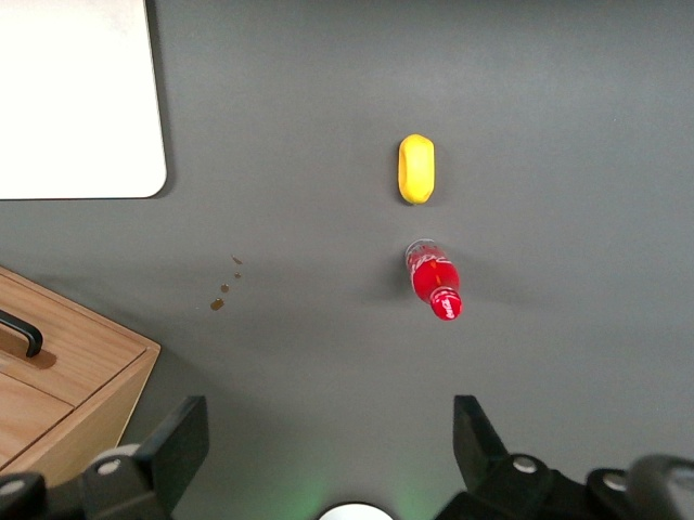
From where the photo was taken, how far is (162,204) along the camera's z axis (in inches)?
21.90

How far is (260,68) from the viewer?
50.8 centimetres

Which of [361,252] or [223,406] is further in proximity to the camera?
[223,406]

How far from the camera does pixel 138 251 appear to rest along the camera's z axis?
575 mm

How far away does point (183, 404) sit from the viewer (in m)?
0.13

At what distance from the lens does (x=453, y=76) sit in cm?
50.4

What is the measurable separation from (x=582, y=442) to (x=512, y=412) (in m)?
0.12

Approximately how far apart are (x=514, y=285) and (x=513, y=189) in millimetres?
131

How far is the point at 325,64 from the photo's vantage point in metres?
0.51

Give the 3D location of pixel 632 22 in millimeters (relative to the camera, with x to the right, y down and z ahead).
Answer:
(327, -278, 483)

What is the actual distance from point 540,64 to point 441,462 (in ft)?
1.89

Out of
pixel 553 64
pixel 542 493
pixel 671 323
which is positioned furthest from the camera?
pixel 671 323

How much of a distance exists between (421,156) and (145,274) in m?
0.41

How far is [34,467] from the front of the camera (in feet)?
1.24

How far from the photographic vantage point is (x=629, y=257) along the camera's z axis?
554 mm

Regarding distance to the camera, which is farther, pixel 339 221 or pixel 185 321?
pixel 185 321

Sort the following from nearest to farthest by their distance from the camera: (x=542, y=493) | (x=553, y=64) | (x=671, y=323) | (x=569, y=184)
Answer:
(x=542, y=493)
(x=553, y=64)
(x=569, y=184)
(x=671, y=323)

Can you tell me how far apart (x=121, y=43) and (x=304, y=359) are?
47.1 cm

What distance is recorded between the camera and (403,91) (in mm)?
510

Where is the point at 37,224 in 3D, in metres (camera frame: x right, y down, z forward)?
(-0.433, -0.049, 0.569)

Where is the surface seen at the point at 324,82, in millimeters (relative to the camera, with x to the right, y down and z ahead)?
(-34, -218, 510)

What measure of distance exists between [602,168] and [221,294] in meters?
0.53

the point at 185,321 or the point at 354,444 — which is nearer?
the point at 185,321
